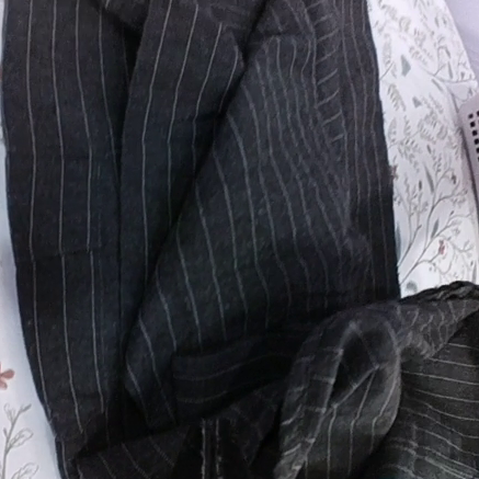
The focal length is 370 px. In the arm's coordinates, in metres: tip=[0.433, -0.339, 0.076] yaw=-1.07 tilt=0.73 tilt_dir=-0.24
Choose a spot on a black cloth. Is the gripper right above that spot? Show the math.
Black cloth: pixel (228, 356)
Where the gripper would land: (138, 382)
Offset right in the image ≈ 0.040 m
Offset up in the image ≈ 0.008 m
Image right, in the arm's axes = (cos(yaw), sin(yaw)) = (cos(-1.07), sin(-1.07)) = (0.480, -0.877)
Image up, in the arm's axes = (-sin(yaw), cos(yaw)) = (0.877, 0.480)
Move = offset right · image right + offset up · image up = 0.040 · (0.480, -0.877) + 0.008 · (0.877, 0.480) = (0.026, -0.031) m
New position = tip + move = (0.433, -0.339) + (0.026, -0.031) = (0.459, -0.370) m
Length of the move = √(0.026² + (-0.031)²) = 0.040 m
Lined up (within 0.02 m)? 0.040 ≥ 0.02, so no
